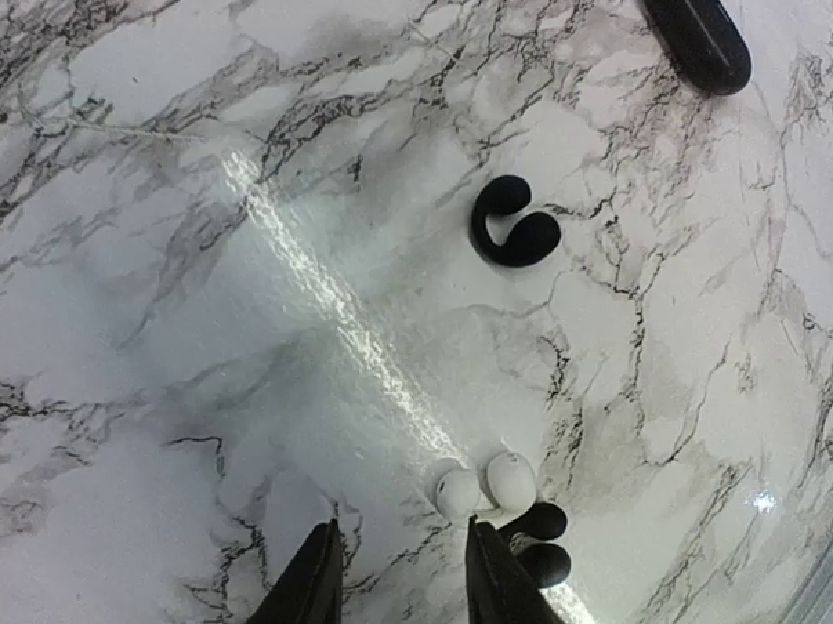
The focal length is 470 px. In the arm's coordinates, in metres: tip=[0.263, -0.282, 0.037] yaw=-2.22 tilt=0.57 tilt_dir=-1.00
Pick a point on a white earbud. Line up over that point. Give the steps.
White earbud: pixel (509, 472)
Spot straight below the gripper: (382, 505)
Offset right in the image ~ 0.036 m
Offset up in the image ~ 0.007 m
Image right, in the arm's axes = (cos(yaw), sin(yaw)) = (cos(-2.22), sin(-2.22)) = (-0.605, -0.797)
Image up, in the arm's axes = (-sin(yaw), cos(yaw)) = (0.797, -0.605)
Move = offset right * image right + offset up * image up = 0.036 * (-0.605, -0.797) + 0.007 * (0.797, -0.605) = (-0.016, -0.033) m
New position = tip + move = (0.263, -0.282) + (-0.016, -0.033) = (0.247, -0.315) m
Distance to move = sqrt((-0.016)**2 + (-0.033)**2) = 0.037 m
Lined up already (within 0.02 m)? 0.037 >= 0.02, so no
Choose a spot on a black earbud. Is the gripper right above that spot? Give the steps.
Black earbud: pixel (533, 238)
Spot straight below the gripper: (382, 505)
Offset right in the image ~ 0.042 m
Offset up in the image ~ 0.073 m
Image right, in the arm's axes = (cos(yaw), sin(yaw)) = (cos(-2.22), sin(-2.22)) = (-0.605, -0.797)
Image up, in the arm's axes = (-sin(yaw), cos(yaw)) = (0.797, -0.605)
Move = offset right * image right + offset up * image up = 0.042 * (-0.605, -0.797) + 0.073 * (0.797, -0.605) = (0.033, -0.078) m
New position = tip + move = (0.263, -0.282) + (0.033, -0.078) = (0.296, -0.360) m
Distance to move = sqrt(0.033**2 + (-0.078)**2) = 0.085 m
Lined up (within 0.02 m)? 0.085 >= 0.02, so no
